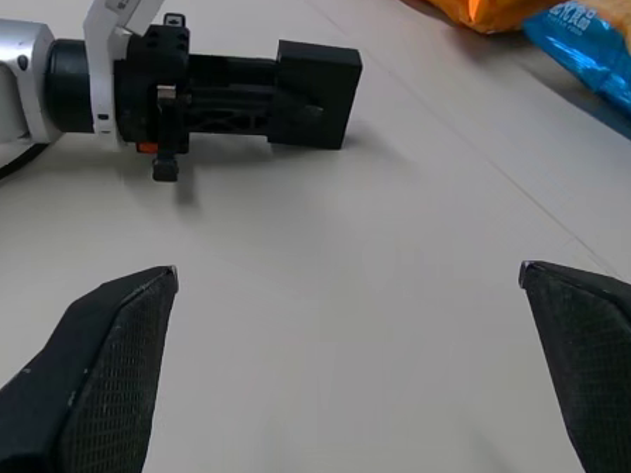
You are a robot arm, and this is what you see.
Operator: is the surface at (131, 223) nearer to camera compared to the surface at (620, 356)
Robot: no
Operator: Between the surface at (111, 227) and the surface at (488, 107), which is nearer the lens?
Robot: Should be the surface at (111, 227).
Operator: Which is at less depth: the surface at (207, 204) or the surface at (65, 349)?
Robot: The surface at (65, 349).
